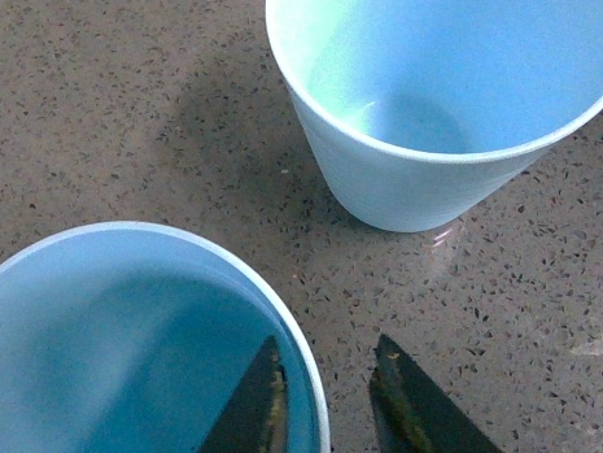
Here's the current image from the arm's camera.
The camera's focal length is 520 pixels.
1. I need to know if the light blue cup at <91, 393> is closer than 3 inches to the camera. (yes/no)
No.
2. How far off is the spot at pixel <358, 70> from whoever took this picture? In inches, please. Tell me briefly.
The depth of the spot at pixel <358, 70> is 6.9 inches.
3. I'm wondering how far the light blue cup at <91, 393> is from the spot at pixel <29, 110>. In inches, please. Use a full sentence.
Taking depth into account, the spot at pixel <29, 110> and the light blue cup at <91, 393> are 5.0 inches apart.
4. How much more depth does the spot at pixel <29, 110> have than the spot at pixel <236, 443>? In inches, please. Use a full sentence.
The extra depth of the spot at pixel <29, 110> over the spot at pixel <236, 443> is 5.3 inches.
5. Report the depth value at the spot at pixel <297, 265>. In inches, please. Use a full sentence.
The distance from the camera to the spot at pixel <297, 265> comes out to 7.1 inches.
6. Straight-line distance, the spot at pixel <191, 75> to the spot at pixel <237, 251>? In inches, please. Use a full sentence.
Taking depth into account, the spot at pixel <191, 75> and the spot at pixel <237, 251> are 3.0 inches apart.
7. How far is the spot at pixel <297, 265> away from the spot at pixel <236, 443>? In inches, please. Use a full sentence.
The estimated distance from the spot at pixel <236, 443> to the spot at pixel <297, 265> is 4.4 inches.
